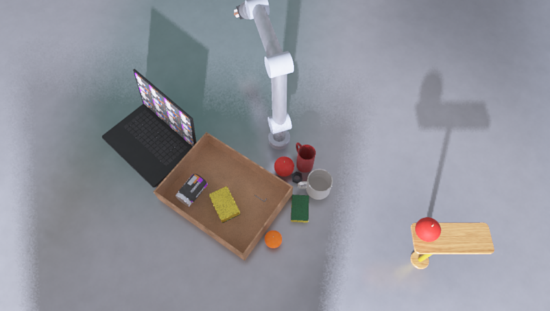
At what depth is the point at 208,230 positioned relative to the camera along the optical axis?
1.356 meters

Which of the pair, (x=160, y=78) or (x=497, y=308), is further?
(x=160, y=78)

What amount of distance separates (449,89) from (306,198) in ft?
2.680

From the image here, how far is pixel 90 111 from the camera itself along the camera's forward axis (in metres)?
1.662

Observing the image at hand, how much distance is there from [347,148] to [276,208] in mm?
404

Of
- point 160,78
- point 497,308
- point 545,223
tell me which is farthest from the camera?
point 160,78

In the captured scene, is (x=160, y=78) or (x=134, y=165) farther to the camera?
(x=160, y=78)

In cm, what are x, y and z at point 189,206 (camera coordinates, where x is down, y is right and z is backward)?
(18.8, -31.7, -147.2)

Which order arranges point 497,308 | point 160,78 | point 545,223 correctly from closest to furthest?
1. point 497,308
2. point 545,223
3. point 160,78

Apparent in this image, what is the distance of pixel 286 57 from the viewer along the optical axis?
1.183 metres

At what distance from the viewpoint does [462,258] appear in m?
1.390

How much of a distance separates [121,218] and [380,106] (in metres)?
1.116

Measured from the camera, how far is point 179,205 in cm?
147.3

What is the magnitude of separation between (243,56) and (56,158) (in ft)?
2.901

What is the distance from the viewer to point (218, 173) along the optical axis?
1.533 meters

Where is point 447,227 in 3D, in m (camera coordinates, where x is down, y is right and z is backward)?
(0.208, 0.494, -1.144)

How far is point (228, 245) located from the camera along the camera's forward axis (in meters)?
1.334

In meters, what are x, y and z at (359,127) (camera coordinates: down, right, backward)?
(-0.115, 0.346, -1.631)

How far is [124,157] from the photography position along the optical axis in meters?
1.553

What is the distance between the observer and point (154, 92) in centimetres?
149.1

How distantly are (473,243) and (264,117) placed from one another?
2.949 ft

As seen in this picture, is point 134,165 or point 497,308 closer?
point 497,308

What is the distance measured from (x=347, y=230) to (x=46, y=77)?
1.436 meters
